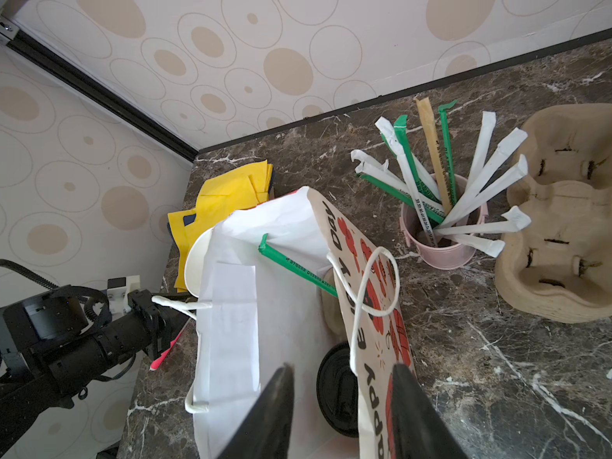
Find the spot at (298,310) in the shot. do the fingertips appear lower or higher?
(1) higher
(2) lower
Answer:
(2)
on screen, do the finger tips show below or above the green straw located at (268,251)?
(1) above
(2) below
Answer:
(2)
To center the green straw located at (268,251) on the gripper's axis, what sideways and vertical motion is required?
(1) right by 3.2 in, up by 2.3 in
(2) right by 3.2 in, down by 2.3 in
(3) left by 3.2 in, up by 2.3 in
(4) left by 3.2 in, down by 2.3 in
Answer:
(4)
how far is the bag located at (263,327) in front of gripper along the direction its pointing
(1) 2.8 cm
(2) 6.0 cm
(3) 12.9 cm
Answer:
(3)
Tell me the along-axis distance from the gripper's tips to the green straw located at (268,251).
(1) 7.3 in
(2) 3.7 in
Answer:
(1)
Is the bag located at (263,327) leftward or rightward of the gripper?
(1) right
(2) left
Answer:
(2)
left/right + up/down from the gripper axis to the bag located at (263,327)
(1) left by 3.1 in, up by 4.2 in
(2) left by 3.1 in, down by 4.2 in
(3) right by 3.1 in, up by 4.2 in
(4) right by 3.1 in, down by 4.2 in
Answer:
(2)
